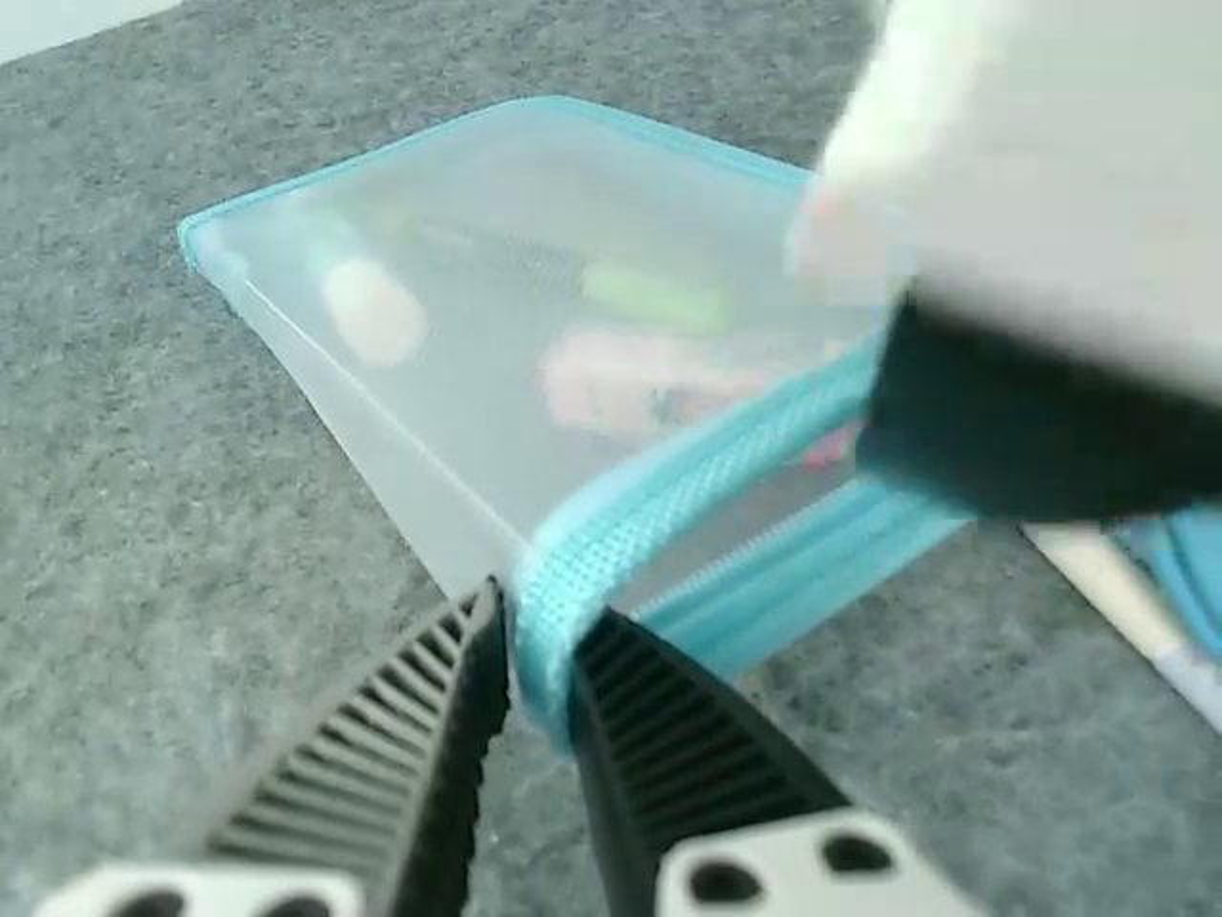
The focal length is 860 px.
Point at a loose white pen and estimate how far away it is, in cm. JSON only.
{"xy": [1096, 572], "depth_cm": 18.1}
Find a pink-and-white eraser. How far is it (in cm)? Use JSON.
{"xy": [629, 381], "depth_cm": 20.5}
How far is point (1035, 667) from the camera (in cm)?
17.3
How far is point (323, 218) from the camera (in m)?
0.264
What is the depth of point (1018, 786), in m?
0.164
